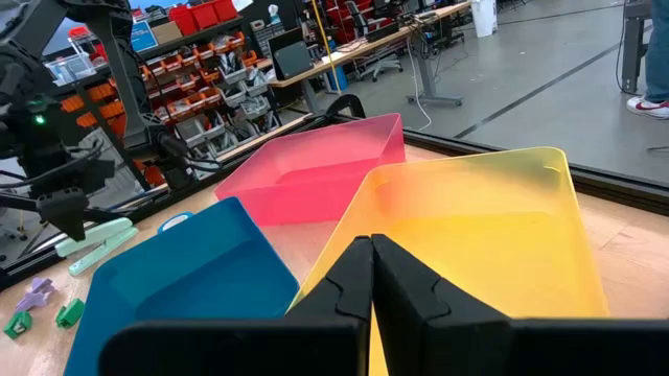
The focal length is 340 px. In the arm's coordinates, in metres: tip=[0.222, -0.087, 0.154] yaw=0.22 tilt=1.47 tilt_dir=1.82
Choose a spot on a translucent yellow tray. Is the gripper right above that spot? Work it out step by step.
Translucent yellow tray: pixel (481, 240)
Where the gripper would land: below the image
Gap right in the image ≈ 0.081 m
Gap up in the image ≈ 0.179 m
Image right, in the arm's axes = (cos(yaw), sin(yaw)) = (cos(0.22), sin(0.22)) = (0.976, 0.218)
Image up, in the arm's axes = (-sin(yaw), cos(yaw)) = (-0.218, 0.976)
Move = gap right × image right + gap up × image up = 0.081 × (0.976, 0.218) + 0.179 × (-0.218, 0.976) = (0.040, 0.192) m
Target = tip + move = (0.222, -0.087) + (0.040, 0.192) = (0.262, 0.105) m
Length of the move = √(0.040² + 0.192²) = 0.196 m
Lined up (within 0.02 m)? 0.196 ≥ 0.02, so no
